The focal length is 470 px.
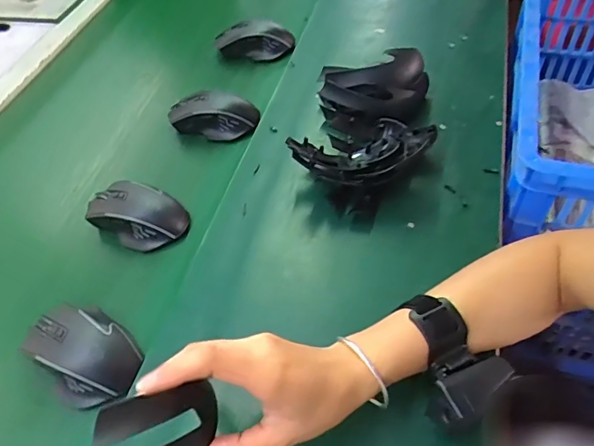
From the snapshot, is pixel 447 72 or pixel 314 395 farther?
pixel 447 72

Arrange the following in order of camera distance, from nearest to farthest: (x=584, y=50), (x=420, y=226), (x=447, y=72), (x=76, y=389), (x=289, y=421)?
(x=289, y=421) → (x=76, y=389) → (x=420, y=226) → (x=447, y=72) → (x=584, y=50)

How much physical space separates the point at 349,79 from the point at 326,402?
0.382 m

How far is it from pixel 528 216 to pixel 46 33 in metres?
0.829

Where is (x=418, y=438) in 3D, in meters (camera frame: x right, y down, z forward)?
(0.094, 0.167, 0.368)

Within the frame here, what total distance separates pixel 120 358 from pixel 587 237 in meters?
0.401

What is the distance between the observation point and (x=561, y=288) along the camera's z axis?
15.28 inches

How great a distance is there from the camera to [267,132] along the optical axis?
0.596m

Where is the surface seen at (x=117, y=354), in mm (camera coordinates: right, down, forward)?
(-157, 115, 415)

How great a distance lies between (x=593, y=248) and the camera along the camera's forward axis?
1.162 feet

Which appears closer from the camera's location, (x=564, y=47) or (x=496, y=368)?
(x=496, y=368)

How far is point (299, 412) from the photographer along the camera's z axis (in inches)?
11.95

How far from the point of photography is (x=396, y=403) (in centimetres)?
37.8

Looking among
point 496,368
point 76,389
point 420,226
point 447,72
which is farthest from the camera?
point 447,72

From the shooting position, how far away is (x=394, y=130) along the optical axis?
1.729 feet

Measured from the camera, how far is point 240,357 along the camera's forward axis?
0.280 meters

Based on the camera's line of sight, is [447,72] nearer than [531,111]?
No

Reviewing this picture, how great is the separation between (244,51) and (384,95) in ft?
0.871

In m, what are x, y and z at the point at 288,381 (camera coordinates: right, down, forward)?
(-0.005, 0.100, 0.298)

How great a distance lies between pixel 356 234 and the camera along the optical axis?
49.5 cm

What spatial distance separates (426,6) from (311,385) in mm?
702

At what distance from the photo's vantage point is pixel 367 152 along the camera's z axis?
1.754 ft

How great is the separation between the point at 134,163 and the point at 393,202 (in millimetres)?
309
